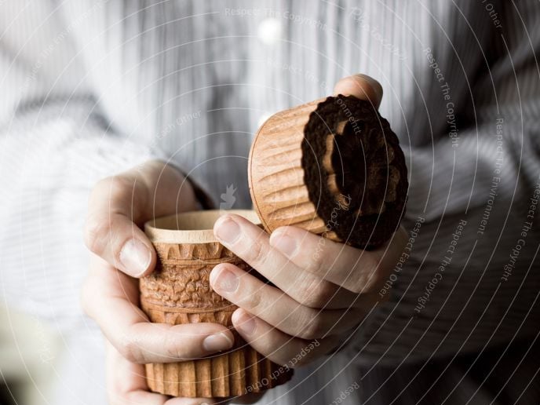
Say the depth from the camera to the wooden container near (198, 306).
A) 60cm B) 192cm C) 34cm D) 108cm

C

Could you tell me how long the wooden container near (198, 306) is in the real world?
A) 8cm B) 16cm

A

